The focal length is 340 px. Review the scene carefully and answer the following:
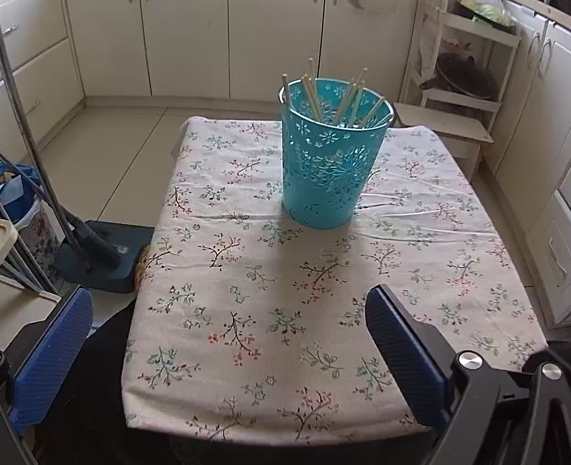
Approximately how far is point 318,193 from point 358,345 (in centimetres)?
18.0

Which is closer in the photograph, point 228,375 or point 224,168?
point 228,375

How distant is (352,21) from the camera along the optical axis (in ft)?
3.65

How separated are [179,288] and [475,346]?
0.35 m

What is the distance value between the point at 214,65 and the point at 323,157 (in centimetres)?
115.6

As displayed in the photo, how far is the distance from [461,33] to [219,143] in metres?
1.15

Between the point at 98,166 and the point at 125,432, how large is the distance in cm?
115.6

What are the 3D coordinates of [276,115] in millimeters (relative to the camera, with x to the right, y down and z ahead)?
(-32, -518, 1449)

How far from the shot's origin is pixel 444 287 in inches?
15.70

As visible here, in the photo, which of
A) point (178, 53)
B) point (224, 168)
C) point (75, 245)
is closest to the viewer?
point (224, 168)

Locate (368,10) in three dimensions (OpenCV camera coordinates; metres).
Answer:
(0.333, -0.770, 1.003)

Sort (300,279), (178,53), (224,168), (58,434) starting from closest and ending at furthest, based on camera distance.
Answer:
(58,434) → (300,279) → (224,168) → (178,53)

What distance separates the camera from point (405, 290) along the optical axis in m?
0.39

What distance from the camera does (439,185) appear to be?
1.757 ft

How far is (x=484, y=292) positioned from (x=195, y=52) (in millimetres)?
1337

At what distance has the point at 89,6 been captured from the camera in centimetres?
102.4

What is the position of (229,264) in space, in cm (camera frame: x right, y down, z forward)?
(-6.5, 3.8, 39.4)

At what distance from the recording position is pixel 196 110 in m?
1.44

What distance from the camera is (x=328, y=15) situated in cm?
110.1

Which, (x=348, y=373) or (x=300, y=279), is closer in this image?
(x=348, y=373)

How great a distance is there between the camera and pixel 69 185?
106.0 cm

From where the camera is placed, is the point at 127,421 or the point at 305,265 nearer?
the point at 127,421

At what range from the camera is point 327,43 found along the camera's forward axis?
1190mm
